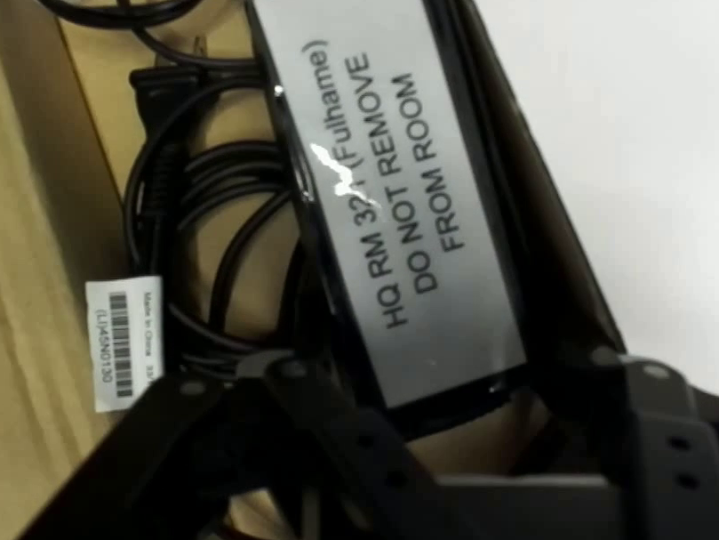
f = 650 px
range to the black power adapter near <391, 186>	0.149 metres
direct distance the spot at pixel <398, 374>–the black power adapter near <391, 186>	0.043 metres
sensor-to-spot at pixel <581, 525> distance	0.091 metres
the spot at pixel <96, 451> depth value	0.098 metres
